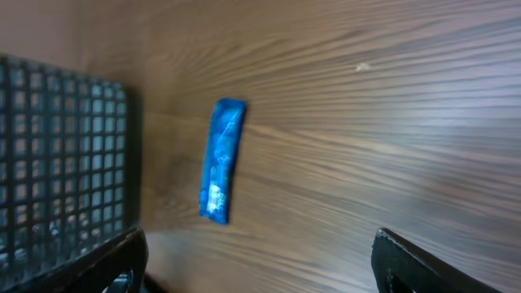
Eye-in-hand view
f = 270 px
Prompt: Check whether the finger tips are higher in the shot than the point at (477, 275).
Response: yes

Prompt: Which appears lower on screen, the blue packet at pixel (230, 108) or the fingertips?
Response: the fingertips

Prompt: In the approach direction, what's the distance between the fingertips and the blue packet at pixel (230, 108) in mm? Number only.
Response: 303

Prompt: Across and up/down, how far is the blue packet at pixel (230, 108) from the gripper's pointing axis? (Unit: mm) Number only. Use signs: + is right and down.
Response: -42, 41

